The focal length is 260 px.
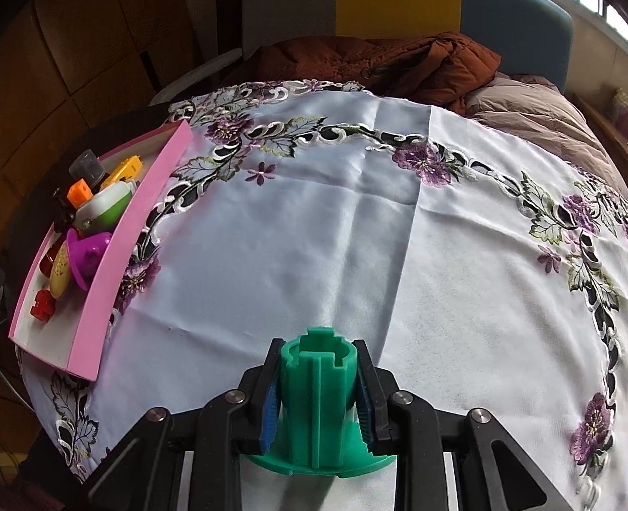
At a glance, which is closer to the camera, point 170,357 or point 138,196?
point 170,357

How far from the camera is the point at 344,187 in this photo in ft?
0.696

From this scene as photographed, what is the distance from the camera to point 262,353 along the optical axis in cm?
14.4

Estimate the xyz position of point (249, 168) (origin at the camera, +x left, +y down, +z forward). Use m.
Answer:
(0.060, -0.083, 0.234)

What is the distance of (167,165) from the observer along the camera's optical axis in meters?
0.243

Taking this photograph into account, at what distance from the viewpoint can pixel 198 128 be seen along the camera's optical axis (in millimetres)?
304

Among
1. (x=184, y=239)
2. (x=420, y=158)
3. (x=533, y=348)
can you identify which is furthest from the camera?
(x=420, y=158)

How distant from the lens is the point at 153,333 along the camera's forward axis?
0.153m

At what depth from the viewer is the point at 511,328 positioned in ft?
0.450

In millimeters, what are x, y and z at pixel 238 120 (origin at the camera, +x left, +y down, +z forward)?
(98, -180, 305)

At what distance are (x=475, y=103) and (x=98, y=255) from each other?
2.091ft

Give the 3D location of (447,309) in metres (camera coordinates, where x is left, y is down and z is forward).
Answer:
(-0.085, 0.033, 0.151)

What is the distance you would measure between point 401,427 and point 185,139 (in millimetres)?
338

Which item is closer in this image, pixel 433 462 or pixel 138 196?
pixel 433 462

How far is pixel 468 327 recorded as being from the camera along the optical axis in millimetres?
143

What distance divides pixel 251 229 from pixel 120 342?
0.448ft

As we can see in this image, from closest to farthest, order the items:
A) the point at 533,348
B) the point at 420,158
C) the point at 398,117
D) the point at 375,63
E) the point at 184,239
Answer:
the point at 533,348 < the point at 184,239 < the point at 420,158 < the point at 398,117 < the point at 375,63

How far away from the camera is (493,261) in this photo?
0.166m

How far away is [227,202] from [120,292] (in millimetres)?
123

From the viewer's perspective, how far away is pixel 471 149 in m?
0.239

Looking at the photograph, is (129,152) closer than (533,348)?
No

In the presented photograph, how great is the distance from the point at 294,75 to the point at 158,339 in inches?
22.07

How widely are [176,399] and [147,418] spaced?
87 mm
